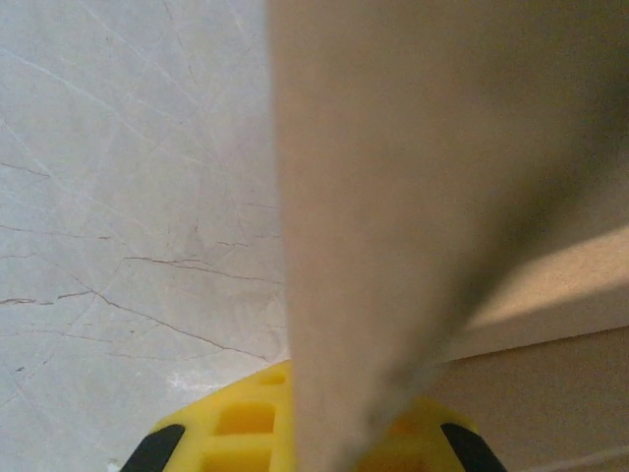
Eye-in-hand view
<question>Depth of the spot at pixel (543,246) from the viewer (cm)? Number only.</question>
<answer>13.2</answer>
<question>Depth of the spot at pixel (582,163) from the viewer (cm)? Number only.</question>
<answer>12.5</answer>
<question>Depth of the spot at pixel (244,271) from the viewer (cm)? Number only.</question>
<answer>12.4</answer>
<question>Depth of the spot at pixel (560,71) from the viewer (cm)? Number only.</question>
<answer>12.2</answer>
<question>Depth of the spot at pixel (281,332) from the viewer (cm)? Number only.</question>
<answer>12.9</answer>
